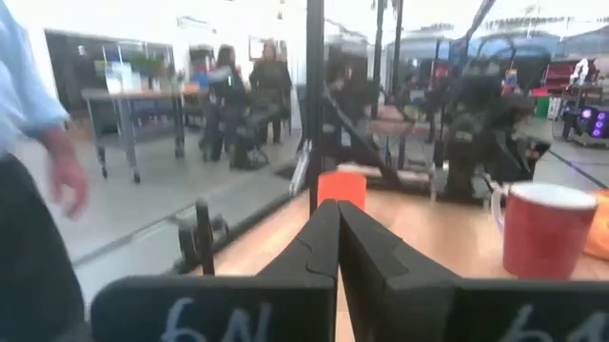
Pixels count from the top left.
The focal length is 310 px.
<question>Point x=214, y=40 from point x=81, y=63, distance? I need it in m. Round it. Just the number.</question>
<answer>1.78</answer>
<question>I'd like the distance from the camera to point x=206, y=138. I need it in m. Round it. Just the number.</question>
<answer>0.82</answer>
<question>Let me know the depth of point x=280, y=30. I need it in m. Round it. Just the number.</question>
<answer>4.87</answer>
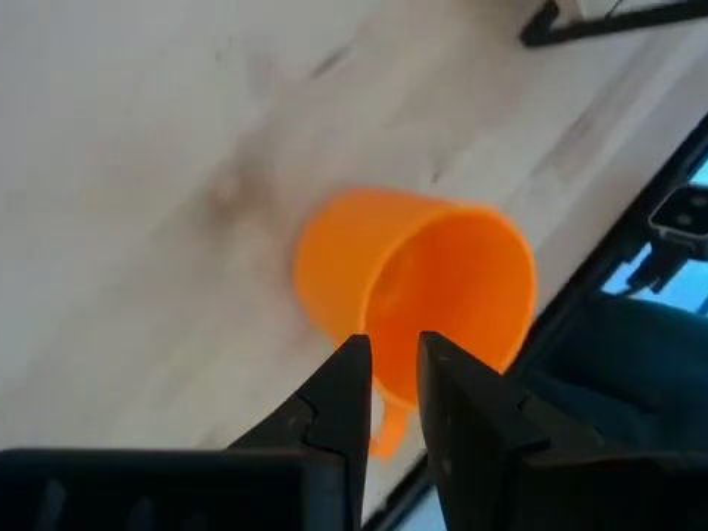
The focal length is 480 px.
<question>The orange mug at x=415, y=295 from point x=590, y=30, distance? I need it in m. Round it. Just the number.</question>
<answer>0.16</answer>
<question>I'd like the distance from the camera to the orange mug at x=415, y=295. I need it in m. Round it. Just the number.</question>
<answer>0.26</answer>
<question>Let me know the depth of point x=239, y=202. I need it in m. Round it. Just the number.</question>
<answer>0.24</answer>
